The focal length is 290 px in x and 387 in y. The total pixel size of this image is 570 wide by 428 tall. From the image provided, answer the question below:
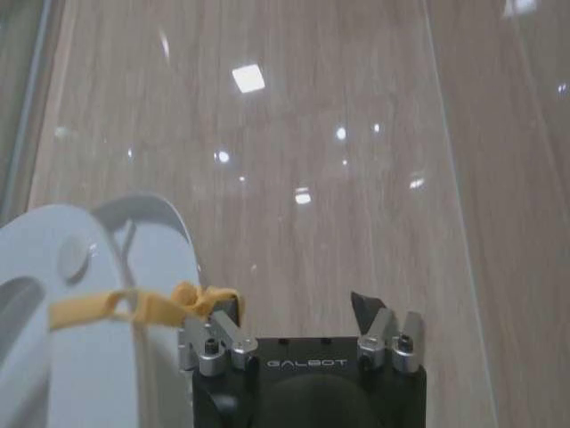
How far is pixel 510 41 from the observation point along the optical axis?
286 mm

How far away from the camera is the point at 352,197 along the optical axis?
54.6cm

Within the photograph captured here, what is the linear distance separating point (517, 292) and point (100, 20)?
1.120m

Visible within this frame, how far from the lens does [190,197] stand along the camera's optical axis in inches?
25.42

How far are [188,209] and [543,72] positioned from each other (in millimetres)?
598

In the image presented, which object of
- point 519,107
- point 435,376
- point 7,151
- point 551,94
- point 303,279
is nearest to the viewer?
point 551,94

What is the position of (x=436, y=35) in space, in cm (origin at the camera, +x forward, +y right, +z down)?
(52.7, 27.3, -25.0)

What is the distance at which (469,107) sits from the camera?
0.405m

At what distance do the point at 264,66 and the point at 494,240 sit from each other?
20.50 inches

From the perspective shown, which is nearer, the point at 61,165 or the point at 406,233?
the point at 406,233

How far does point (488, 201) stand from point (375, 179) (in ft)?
0.653

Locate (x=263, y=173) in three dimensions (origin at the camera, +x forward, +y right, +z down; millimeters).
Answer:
(610, -52, -70)

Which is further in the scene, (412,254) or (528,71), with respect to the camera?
(412,254)

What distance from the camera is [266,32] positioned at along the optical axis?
0.686 m

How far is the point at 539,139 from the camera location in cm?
25.2

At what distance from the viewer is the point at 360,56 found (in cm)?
60.5

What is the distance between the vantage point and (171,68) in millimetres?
744

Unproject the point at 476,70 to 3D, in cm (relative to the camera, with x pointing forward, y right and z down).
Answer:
(37.4, 24.5, -14.3)

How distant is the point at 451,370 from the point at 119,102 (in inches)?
34.32

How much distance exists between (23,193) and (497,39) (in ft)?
3.409

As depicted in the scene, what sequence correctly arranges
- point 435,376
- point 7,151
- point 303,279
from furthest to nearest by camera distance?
point 7,151, point 303,279, point 435,376

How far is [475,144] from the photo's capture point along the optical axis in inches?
15.66
